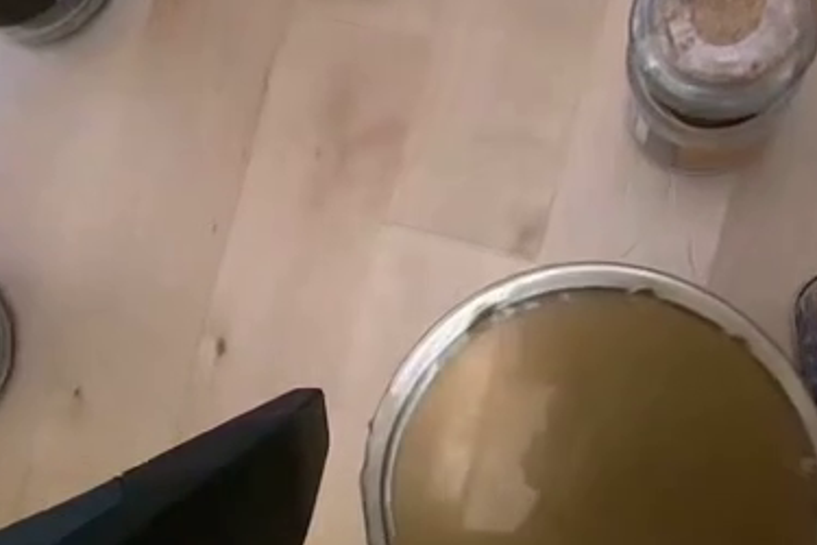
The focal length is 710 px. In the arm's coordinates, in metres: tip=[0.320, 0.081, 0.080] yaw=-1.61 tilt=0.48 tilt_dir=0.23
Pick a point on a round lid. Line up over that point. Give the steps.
Round lid: pixel (600, 474)
Spot straight below the gripper: (567, 431)
Gap right in the picture: about 0.005 m
Gap up in the picture: about -0.004 m
Picture right, in the arm's axes = (cos(yaw), sin(yaw)) = (cos(-1.61), sin(-1.61)) = (-0.039, -0.999)
Picture up, in the arm's axes = (-sin(yaw), cos(yaw)) = (0.999, -0.039)
Move = gap right * picture right + gap up * picture up = 0.005 * (-0.039, -0.999) + (-0.004) * (0.999, -0.039) = (-0.004, -0.005) m
New position = tip + move = (0.320, 0.081) + (-0.004, -0.005) = (0.316, 0.076) m
Length of the move = sqrt((-0.004)^2 + (-0.005)^2) = 0.006 m
Already lined up (within 0.02 m)? 0.006 < 0.02, so yes
